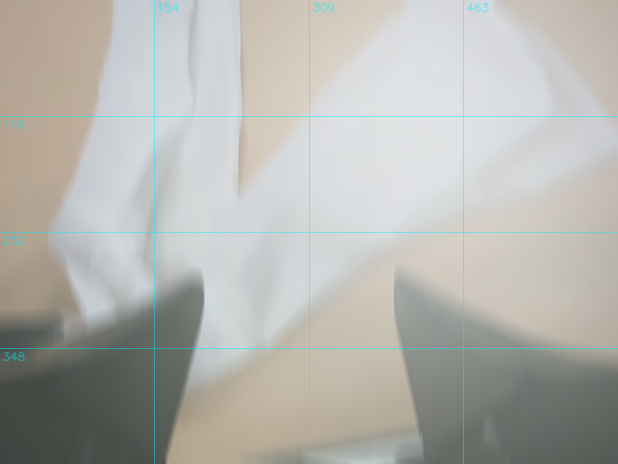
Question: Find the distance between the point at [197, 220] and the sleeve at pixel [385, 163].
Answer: Approx. 19.9 centimetres

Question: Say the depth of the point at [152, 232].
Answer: Approx. 41.7 centimetres

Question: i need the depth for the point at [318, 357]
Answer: Approx. 35.9 centimetres

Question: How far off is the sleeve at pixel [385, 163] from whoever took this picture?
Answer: Approx. 33.1 centimetres

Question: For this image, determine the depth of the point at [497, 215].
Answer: Approx. 30.4 centimetres

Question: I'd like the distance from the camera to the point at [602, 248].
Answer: Approx. 28.1 centimetres

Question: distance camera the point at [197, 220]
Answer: Approx. 39.5 centimetres

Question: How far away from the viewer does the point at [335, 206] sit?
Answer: Approx. 34.7 centimetres

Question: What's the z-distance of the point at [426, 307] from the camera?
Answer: Approx. 10.7 centimetres

